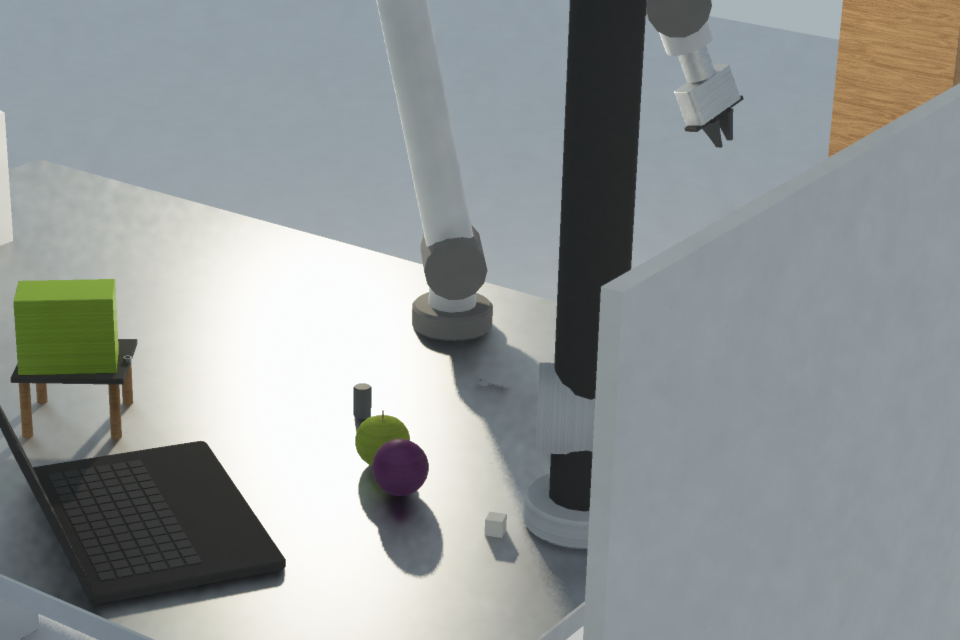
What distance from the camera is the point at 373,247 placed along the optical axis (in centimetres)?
510.9

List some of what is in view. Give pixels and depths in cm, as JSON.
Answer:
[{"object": "cylinder", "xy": [362, 401], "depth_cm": 258.9}, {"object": "box", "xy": [66, 327], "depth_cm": 247.8}]

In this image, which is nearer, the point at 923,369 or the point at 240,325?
the point at 923,369

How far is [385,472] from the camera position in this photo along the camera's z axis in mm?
2378

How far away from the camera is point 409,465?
2376 mm

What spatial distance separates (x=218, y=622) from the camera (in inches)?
84.35

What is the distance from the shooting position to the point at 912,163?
2.086 meters

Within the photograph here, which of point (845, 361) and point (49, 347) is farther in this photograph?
point (49, 347)

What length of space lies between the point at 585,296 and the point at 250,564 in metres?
0.465

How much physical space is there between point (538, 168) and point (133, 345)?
10.532 feet

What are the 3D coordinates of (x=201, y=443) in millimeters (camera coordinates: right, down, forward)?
(-339, 150, 2500)

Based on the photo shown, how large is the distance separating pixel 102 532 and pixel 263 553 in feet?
0.612

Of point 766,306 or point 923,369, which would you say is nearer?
point 766,306

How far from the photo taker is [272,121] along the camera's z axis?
238.12 inches

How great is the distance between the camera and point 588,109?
6.996 feet

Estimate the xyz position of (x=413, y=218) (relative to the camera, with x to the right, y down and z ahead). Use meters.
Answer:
(-0.172, -0.262, 5.310)

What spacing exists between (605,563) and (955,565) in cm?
95.6

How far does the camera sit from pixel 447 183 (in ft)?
9.092
